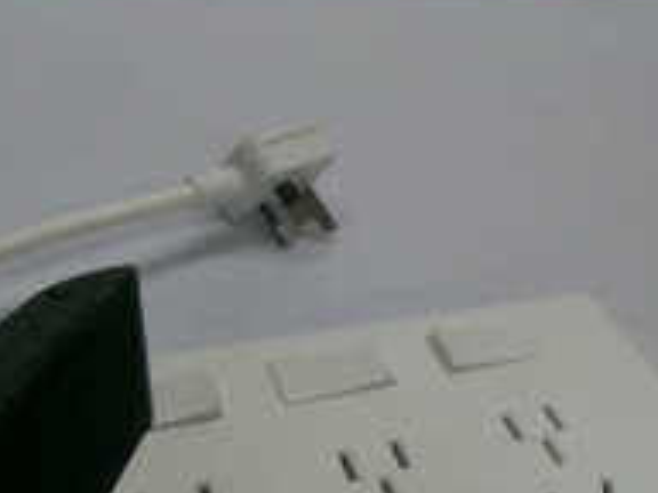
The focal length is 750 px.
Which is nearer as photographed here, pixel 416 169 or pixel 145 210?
pixel 145 210

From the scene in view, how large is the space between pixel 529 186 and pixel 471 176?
27 millimetres

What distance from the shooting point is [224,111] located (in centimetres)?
33.3

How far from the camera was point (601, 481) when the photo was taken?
0.171 metres

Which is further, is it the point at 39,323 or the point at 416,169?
the point at 416,169

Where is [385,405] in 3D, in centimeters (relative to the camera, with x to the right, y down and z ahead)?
(1.4, 3.8, 17.9)

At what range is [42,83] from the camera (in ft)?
1.079

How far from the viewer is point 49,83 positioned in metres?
0.330

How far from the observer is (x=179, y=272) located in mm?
247

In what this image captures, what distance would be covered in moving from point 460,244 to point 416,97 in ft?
0.398

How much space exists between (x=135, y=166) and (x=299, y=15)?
7.39 inches

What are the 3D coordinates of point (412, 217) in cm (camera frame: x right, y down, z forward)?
(3.3, -1.2, 29.2)

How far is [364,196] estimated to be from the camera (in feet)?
0.976

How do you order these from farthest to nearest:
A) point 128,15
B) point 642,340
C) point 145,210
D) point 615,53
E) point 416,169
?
point 615,53
point 128,15
point 416,169
point 642,340
point 145,210

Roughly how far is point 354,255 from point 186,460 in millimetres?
122

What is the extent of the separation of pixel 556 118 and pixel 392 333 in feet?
0.756

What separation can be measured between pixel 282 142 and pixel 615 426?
137mm

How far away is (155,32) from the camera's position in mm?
388

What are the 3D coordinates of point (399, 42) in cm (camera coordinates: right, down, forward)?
(4.1, -11.8, 43.0)

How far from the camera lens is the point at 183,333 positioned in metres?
0.226

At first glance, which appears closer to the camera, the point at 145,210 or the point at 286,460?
the point at 286,460

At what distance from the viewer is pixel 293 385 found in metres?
0.179

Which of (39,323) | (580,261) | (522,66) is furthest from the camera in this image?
(522,66)
